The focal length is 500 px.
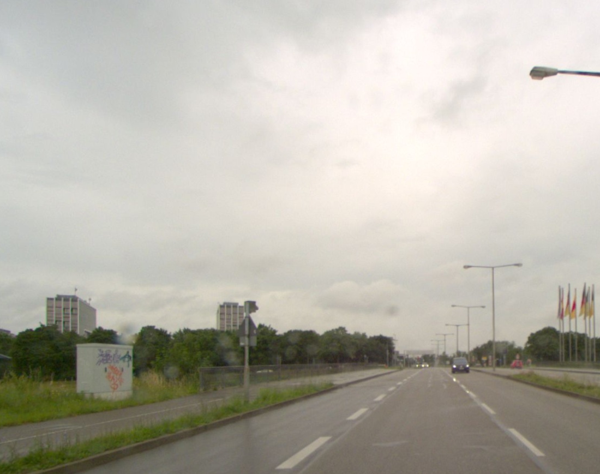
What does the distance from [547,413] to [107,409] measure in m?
13.2

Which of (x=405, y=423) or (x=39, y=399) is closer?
(x=405, y=423)

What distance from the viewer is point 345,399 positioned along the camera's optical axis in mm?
20338

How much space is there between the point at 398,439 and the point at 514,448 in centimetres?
270

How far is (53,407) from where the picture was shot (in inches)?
656

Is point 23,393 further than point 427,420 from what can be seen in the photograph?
Yes

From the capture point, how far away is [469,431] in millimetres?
9774

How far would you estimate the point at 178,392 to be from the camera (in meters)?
21.8

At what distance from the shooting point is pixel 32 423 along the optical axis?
45.0ft

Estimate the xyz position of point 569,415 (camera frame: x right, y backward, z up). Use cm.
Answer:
(706, -1130, -447)

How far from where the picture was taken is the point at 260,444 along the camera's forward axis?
33.0 ft

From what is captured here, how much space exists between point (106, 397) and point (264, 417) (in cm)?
641

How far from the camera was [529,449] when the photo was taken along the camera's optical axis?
7.42 meters

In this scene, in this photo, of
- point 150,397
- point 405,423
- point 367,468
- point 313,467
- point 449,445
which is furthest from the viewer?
point 150,397

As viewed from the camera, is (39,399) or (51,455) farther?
(39,399)

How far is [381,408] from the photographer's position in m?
15.9

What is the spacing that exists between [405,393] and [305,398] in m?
4.81

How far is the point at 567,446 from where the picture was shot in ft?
24.1

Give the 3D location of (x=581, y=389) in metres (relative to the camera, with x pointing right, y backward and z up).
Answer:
(10.51, -16.21, -5.40)

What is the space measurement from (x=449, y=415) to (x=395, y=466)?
6.30 m

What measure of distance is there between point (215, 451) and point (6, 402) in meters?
9.00

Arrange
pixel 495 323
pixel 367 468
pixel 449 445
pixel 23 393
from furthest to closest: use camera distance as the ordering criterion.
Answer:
pixel 495 323 → pixel 23 393 → pixel 449 445 → pixel 367 468

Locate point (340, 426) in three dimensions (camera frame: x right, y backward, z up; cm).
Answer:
(97, -1194, -463)
